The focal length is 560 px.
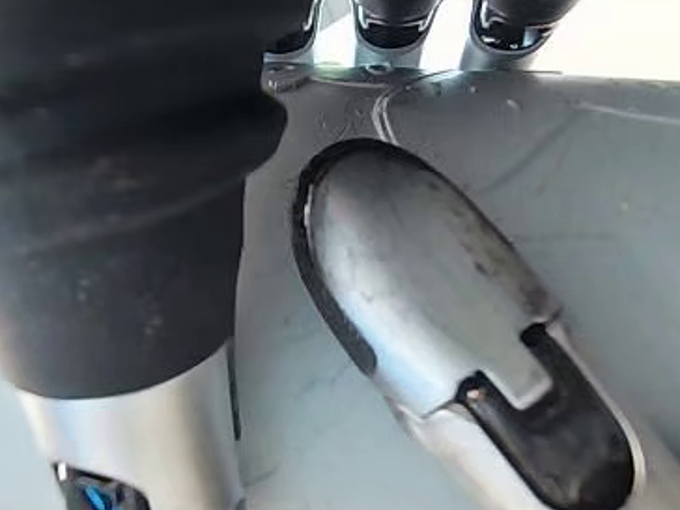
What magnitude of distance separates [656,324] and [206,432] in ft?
0.225

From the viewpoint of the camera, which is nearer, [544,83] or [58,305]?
[58,305]

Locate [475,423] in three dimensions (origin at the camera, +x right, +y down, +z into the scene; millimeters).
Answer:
(15, 19, 67)

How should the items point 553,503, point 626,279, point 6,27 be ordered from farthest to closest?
1. point 626,279
2. point 553,503
3. point 6,27

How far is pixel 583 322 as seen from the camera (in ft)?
0.286

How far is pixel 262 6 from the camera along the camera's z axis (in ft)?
0.159

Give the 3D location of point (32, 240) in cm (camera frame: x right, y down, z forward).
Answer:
(-2.6, -0.1, 4.5)

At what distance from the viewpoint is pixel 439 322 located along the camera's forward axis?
66 millimetres

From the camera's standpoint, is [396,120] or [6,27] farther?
[396,120]

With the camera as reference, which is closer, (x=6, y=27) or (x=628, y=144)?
(x=6, y=27)

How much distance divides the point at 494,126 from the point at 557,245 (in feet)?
0.066

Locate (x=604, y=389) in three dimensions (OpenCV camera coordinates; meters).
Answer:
(0.032, 0.017, 0.075)

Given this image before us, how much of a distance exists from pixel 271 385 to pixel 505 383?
29mm

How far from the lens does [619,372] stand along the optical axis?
8.6cm

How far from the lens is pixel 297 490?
0.255 ft

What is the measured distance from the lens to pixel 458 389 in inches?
2.63

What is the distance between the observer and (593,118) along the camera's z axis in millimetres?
93

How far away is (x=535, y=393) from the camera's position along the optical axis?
0.219 feet

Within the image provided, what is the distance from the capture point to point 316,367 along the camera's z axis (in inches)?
3.00

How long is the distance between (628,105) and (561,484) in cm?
5.8

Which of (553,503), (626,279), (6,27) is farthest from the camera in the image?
(626,279)

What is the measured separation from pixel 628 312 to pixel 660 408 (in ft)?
0.045
